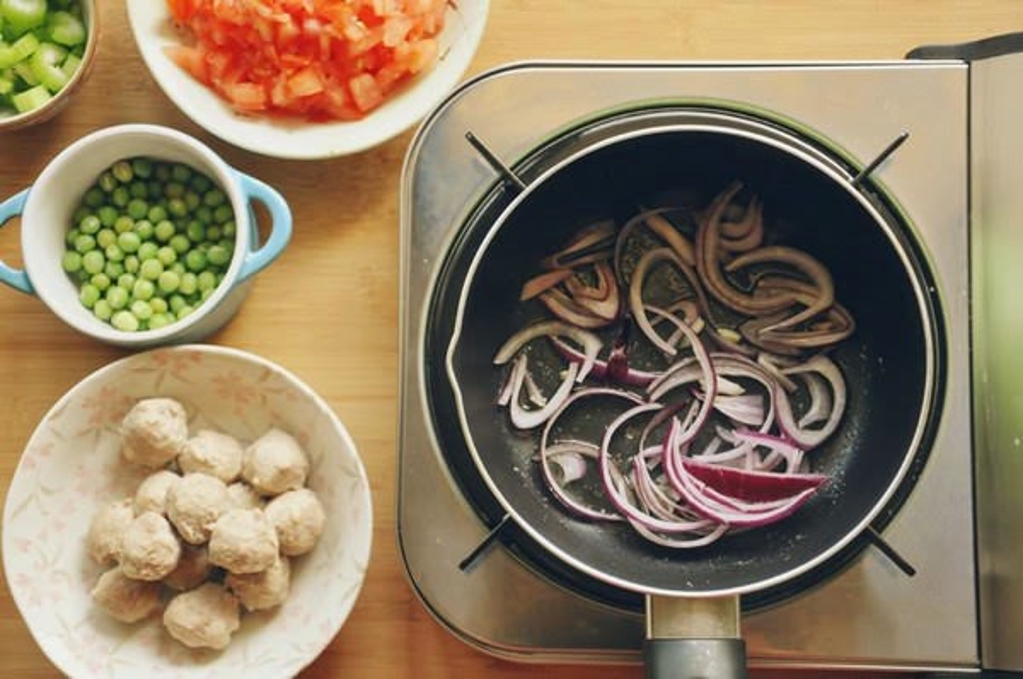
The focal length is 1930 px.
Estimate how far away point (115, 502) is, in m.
0.859
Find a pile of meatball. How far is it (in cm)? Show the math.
Location: (202, 526)
Edge pixels: (135, 621), (271, 429)
Apparent span = sqrt((271 - 135)^2 + (621 - 429)^2) = 235 px
Physical span ≈ 10.2 cm
Distance from the camera = focal length * physical span / apparent span = 1930 * 10.2 / 235 = 83.8 cm
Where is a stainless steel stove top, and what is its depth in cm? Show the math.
Location: (945, 485)
Edge pixels: (648, 65), (756, 664)
Apparent span = sqrt((756 - 648)^2 + (664 - 65)^2) = 609 px
Physical span ≈ 26.7 cm
Distance from the camera = focal length * physical span / apparent span = 1930 * 26.7 / 609 = 84.6 cm
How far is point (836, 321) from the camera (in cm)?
86.1
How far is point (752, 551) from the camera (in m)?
0.831
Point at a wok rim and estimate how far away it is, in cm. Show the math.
Location: (841, 178)
Edge pixels: (478, 470), (907, 224)
Apparent span = sqrt((907 - 478)^2 + (470 - 224)^2) = 495 px
Physical span ≈ 21.4 cm
Distance from the camera = focal length * physical span / apparent span = 1930 * 21.4 / 495 = 83.4 cm
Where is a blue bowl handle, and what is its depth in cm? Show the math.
Location: (275, 226)
Edge pixels: (261, 270), (266, 185)
Apparent span = sqrt((266 - 261)^2 + (270 - 185)^2) = 85 px
Physical span ≈ 3.6 cm
Distance from the camera = focal length * physical span / apparent span = 1930 * 3.6 / 85 = 81.7 cm
